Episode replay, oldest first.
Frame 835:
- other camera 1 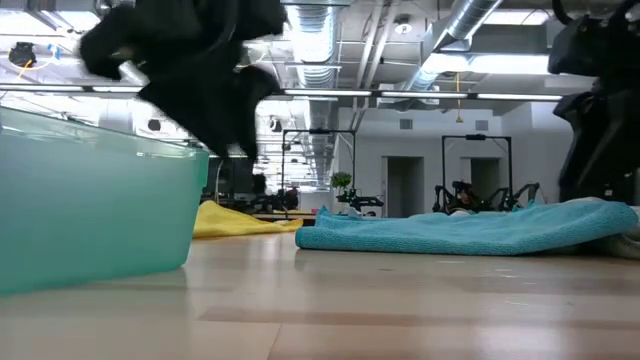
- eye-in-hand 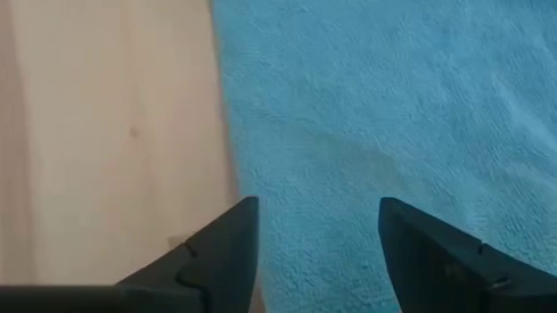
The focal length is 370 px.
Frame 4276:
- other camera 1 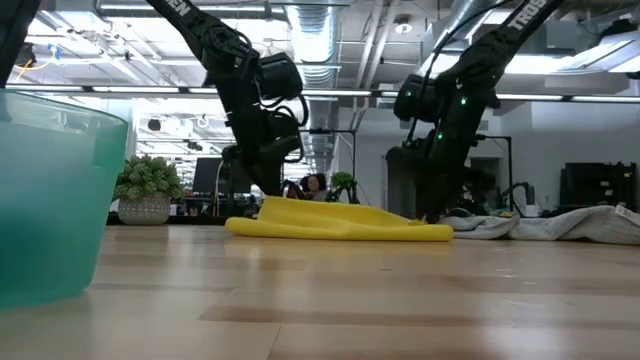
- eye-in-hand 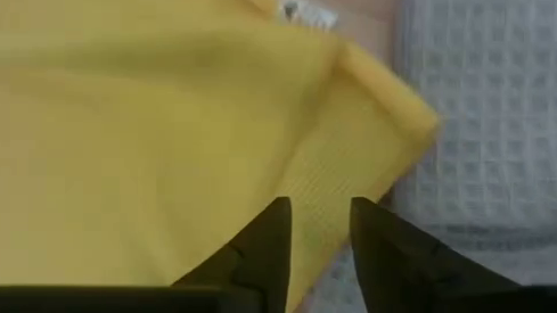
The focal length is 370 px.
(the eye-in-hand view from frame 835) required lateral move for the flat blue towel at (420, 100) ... Right
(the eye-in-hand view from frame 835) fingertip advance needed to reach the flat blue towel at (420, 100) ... 3 in
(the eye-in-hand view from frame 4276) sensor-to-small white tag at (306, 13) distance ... 5 in
